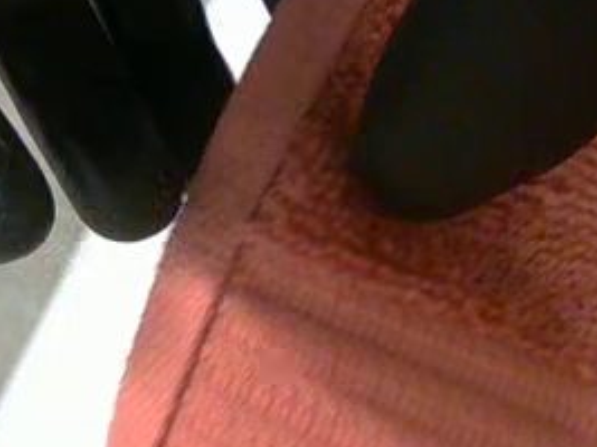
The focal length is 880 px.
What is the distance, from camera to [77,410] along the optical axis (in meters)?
0.44

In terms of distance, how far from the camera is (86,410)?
0.43 m

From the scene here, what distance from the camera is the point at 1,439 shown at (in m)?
0.51

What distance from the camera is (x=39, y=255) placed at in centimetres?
54.3
